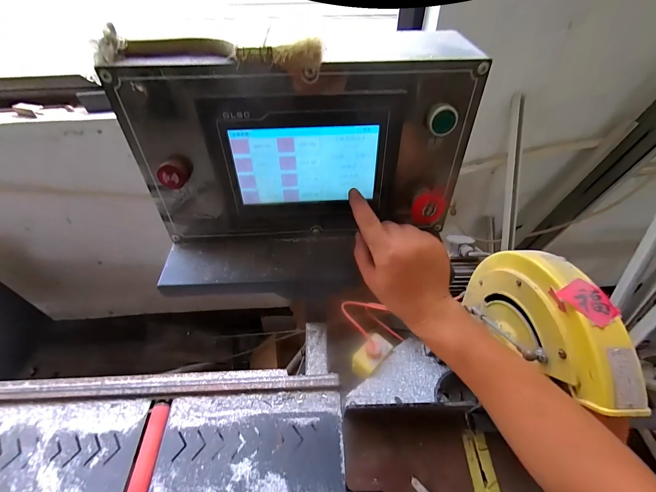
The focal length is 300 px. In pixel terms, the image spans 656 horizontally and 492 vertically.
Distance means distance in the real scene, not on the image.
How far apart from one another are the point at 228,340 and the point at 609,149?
1.57 meters

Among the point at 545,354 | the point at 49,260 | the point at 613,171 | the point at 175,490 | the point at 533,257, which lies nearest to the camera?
the point at 545,354

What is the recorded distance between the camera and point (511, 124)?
72.4 centimetres

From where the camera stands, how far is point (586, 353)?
0.34m

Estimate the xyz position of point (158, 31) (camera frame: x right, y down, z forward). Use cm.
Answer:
(-54.7, -69.2, 96.6)

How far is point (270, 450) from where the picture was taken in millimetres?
652

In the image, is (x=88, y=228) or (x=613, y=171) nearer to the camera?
(x=613, y=171)

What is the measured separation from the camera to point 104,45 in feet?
0.86

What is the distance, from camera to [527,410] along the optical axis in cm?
26.3

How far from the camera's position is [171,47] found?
0.28 m

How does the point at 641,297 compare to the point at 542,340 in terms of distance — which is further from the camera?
the point at 641,297

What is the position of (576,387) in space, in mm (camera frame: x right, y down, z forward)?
(291, 165, 349)

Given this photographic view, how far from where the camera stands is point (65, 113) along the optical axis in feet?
2.31

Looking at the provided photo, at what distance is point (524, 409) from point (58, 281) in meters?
1.41

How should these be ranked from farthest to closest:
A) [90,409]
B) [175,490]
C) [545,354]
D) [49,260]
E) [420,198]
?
[49,260] > [90,409] > [175,490] > [545,354] > [420,198]

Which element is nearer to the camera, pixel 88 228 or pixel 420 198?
pixel 420 198

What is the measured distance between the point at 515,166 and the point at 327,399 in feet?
2.43

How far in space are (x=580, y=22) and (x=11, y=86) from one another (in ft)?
4.33

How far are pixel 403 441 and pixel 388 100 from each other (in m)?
0.69

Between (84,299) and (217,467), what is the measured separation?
37.66 inches

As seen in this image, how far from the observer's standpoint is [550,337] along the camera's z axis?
0.38m

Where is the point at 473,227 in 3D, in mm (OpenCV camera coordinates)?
(489, -61, 1001)

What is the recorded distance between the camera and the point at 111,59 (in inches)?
10.52
